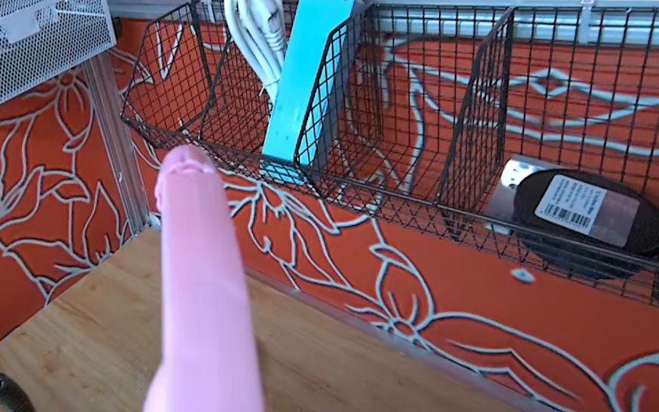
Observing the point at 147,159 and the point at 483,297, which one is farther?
the point at 147,159

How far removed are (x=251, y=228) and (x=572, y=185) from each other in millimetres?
467

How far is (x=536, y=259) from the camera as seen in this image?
0.379m

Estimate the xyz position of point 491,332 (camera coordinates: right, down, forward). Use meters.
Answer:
(0.165, 0.126, 0.625)

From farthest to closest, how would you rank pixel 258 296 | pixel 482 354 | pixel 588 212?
pixel 258 296
pixel 482 354
pixel 588 212

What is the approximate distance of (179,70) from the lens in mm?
676

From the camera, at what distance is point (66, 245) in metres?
0.804

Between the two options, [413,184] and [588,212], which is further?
[413,184]

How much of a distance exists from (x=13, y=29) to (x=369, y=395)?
55.8 centimetres

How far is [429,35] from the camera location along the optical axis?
44.8 centimetres

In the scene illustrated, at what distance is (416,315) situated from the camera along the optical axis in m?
0.674

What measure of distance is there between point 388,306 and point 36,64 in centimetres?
51.9

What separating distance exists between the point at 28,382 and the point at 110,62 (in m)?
0.464

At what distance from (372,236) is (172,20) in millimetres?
356

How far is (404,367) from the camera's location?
25.55 inches

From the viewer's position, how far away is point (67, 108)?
2.431 feet

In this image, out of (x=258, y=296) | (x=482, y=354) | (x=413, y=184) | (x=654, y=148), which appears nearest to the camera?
(x=654, y=148)

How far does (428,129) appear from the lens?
0.533 metres

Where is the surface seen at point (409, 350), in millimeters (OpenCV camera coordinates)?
(86, 162, 671)

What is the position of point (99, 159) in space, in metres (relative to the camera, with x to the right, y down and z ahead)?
(-0.406, -0.075, 0.821)

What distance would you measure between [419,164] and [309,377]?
271 mm

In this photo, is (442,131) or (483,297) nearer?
(442,131)

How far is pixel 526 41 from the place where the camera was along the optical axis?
1.366ft
